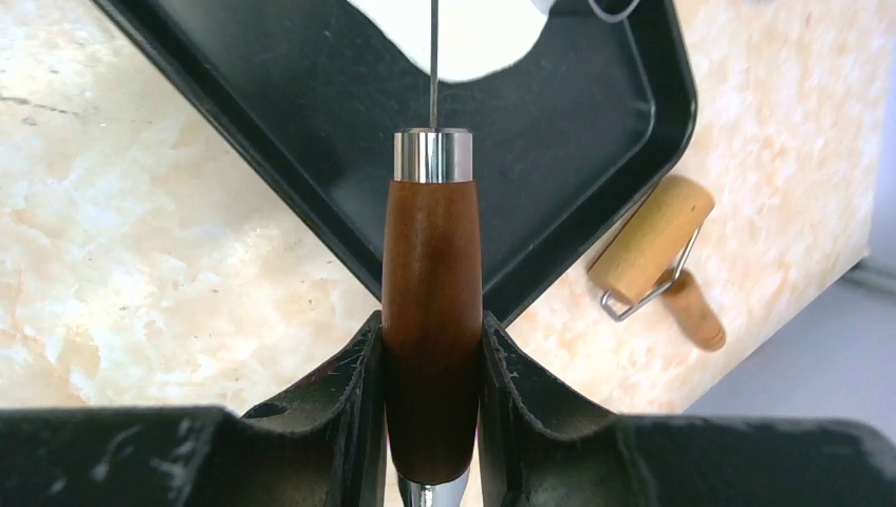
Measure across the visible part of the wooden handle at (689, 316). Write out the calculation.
Actual size ≈ 2.7 cm
Edge pixels: (678, 323), (708, 305)
Size in the image = √((708 − 678)² + (323 − 305)²) = 35 px
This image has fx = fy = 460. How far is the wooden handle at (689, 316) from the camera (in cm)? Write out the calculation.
Depth = focal length × actual size ÷ size in the image = 460 × 2.7 ÷ 35 = 35.5 cm
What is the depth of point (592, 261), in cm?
33.8
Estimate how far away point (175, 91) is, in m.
0.194
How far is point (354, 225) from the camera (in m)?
0.248
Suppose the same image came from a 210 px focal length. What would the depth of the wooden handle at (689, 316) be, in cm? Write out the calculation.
Depth = focal length × actual size ÷ size in the image = 210 × 2.7 ÷ 35 = 16.2 cm
